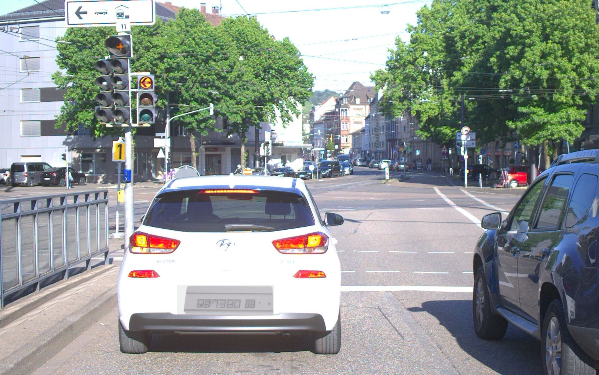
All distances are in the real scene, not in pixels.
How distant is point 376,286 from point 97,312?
4.70m

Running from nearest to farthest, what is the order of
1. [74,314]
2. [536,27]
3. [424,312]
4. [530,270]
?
[530,270], [74,314], [424,312], [536,27]

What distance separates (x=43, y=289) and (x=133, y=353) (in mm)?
2809

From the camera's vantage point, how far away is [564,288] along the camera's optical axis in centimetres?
682

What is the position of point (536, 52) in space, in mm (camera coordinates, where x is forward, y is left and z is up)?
(65209, -14557, 7962)

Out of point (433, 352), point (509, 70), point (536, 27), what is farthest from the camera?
point (509, 70)

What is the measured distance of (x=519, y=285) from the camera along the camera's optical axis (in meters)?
8.44

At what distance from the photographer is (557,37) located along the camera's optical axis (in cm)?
6734

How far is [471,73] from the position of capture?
75.2 m

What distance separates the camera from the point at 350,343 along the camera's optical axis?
9465 mm

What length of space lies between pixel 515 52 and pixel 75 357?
62518mm

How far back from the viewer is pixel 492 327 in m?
9.40

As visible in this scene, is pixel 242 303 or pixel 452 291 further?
pixel 452 291

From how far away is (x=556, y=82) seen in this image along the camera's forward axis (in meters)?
64.3

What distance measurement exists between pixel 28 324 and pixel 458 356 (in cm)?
375

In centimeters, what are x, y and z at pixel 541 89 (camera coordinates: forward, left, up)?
(6782, -1547, 592)

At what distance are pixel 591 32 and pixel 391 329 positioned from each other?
188 feet

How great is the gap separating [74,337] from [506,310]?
373cm

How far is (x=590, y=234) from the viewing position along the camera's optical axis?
22.0 feet

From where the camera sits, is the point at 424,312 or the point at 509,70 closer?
the point at 424,312

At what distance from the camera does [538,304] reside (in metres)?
8.04

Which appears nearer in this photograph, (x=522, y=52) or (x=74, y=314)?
(x=74, y=314)

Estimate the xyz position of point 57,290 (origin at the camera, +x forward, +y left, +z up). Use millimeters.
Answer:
(11305, 2537, -1123)
